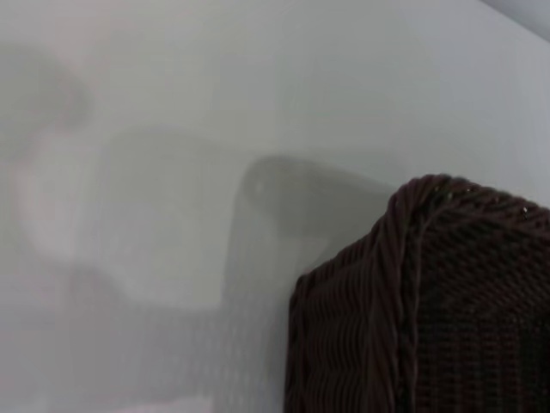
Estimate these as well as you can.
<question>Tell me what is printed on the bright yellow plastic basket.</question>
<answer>The basket is not bright yellow plastic; it is dark brown and woven, with no print visible.</answer>
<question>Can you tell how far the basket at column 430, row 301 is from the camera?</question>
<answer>~34.2 cm</answer>
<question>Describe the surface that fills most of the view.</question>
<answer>a plain, pale surface with shadows</answer>
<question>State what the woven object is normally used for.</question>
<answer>holding or storing items</answer>
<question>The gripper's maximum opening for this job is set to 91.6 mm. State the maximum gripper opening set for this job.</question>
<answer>91.6 mm</answer>
